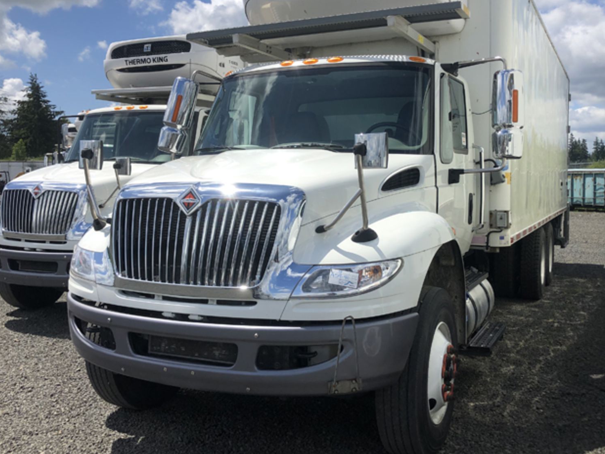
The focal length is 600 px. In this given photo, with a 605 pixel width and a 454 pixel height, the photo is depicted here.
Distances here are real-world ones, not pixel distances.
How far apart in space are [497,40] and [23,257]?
5.47 metres

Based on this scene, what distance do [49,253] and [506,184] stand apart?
192 inches

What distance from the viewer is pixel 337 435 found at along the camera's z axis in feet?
13.1

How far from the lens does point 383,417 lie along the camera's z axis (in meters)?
3.37

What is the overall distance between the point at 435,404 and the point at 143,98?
7.46 m

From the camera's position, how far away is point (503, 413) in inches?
170

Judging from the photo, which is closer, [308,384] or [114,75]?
[308,384]

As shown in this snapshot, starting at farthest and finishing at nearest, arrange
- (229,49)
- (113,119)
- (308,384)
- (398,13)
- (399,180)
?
(113,119) > (229,49) > (398,13) > (399,180) > (308,384)

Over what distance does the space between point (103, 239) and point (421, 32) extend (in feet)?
11.2

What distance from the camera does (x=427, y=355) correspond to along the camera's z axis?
3.39 meters

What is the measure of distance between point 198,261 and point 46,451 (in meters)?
1.68

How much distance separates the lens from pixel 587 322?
691 centimetres

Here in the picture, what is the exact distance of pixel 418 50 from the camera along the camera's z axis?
17.8 ft

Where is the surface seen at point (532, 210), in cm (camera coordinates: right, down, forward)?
(285, -20, 737)

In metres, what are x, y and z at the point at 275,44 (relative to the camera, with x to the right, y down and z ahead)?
(-0.26, -1.77, 5.80)

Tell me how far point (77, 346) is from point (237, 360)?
1212 mm

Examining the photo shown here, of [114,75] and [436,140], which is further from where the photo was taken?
[114,75]

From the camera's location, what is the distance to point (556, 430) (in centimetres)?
404

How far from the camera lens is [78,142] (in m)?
8.43

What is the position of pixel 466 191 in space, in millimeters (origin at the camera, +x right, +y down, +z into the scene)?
(1401, -304, 5103)

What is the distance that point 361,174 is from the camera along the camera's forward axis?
312 centimetres

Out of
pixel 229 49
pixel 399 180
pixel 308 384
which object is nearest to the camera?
pixel 308 384

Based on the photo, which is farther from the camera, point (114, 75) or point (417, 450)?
point (114, 75)
